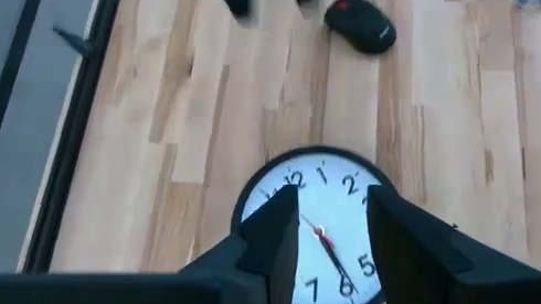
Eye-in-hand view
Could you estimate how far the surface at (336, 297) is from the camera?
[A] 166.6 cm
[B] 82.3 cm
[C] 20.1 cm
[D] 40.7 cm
[D] 40.7 cm
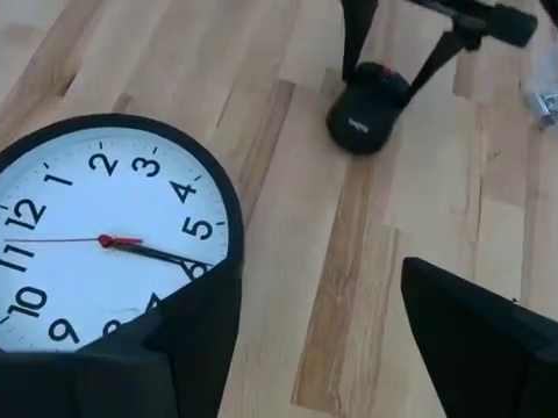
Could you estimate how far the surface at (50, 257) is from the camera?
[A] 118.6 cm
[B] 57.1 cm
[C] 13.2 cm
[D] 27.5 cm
[D] 27.5 cm
